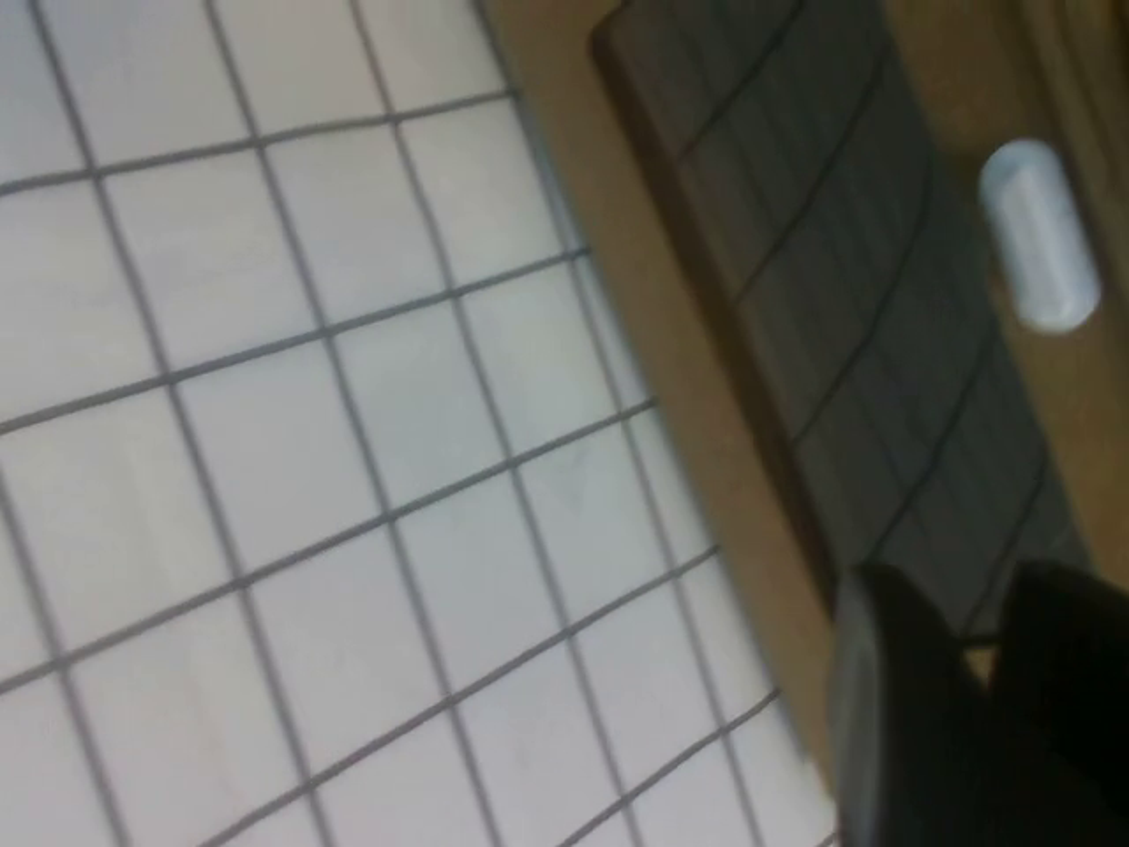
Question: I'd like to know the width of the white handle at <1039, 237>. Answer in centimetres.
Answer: 1.8 cm

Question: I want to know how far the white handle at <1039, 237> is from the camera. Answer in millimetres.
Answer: 214 mm

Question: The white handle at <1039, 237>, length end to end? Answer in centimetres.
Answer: 4.0 cm

